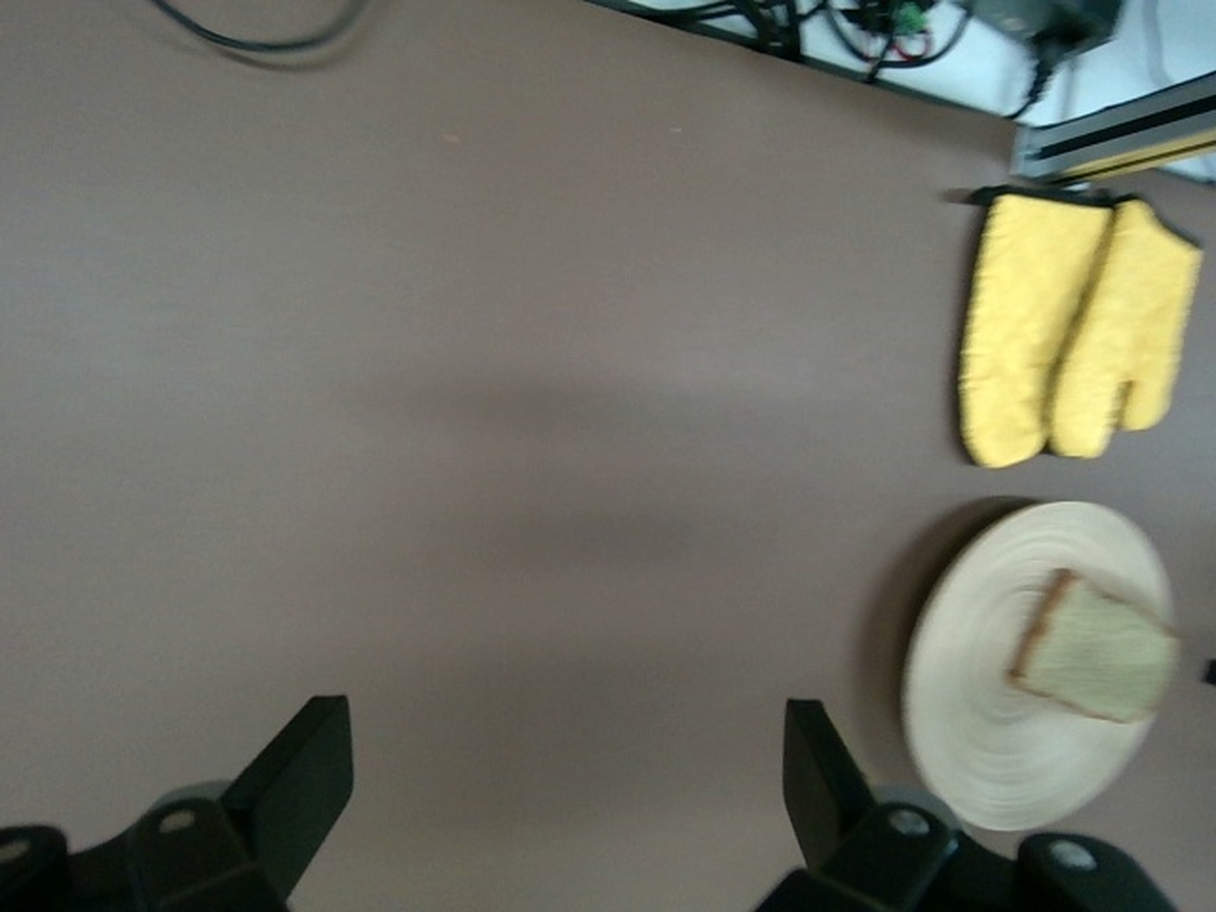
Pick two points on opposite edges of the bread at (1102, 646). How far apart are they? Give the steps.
True size ≈ 10.8 cm
Endpoints: (1071, 709), (1124, 604)
Size in pixels = √((1124 - 1071)² + (709 - 604)²) = 118 px
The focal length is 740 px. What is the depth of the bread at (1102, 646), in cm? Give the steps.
Depth = focal length × true size / size in pixels = 740 × 10.8 / 118 = 67.7 cm
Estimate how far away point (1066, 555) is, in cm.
65.9
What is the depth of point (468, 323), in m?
0.480
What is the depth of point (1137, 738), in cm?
72.1
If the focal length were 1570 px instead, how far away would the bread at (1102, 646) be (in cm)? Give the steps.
Depth = focal length × true size / size in pixels = 1570 × 10.8 / 118 = 143.7 cm
